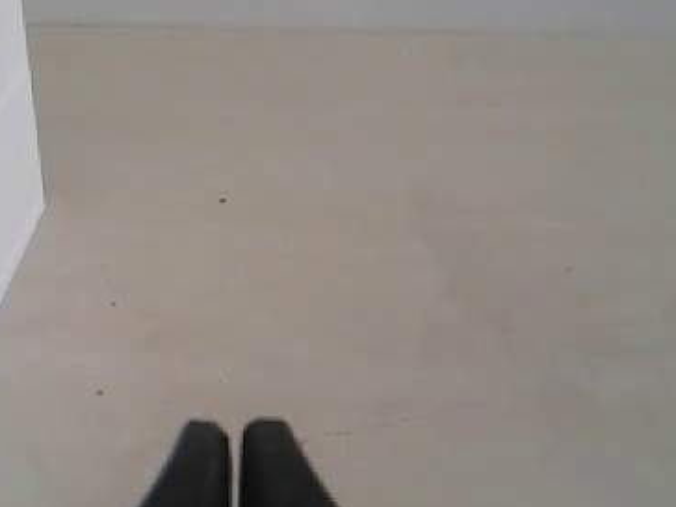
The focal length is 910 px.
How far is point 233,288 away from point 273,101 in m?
0.18

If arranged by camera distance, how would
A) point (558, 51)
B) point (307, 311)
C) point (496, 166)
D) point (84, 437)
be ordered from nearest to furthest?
point (84, 437), point (307, 311), point (496, 166), point (558, 51)

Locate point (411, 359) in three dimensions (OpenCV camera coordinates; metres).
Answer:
(0.028, 0.040, 0.355)

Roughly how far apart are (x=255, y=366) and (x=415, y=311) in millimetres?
75

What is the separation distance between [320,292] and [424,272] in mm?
49

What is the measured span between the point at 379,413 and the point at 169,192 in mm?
174

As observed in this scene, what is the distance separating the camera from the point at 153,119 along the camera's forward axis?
1.654 ft

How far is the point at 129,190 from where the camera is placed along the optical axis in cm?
44.4

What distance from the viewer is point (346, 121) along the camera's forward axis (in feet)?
1.71

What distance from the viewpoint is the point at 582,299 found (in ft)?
1.30

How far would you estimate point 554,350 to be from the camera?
0.37 m

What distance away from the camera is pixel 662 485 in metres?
0.31

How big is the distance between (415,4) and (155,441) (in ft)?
1.37

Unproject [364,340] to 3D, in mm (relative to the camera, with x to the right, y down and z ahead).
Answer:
(10, 34, 362)

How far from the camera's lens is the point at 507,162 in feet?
1.62

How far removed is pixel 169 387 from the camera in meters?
0.33

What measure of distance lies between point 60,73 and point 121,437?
1.002ft

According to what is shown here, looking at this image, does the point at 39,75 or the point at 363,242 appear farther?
the point at 39,75

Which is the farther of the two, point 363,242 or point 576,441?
point 363,242

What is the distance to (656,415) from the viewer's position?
0.34m

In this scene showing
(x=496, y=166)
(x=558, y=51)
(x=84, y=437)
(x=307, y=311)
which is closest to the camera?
(x=84, y=437)

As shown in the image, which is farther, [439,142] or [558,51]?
[558,51]

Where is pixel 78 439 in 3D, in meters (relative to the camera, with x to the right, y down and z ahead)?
(-0.088, 0.064, 0.307)
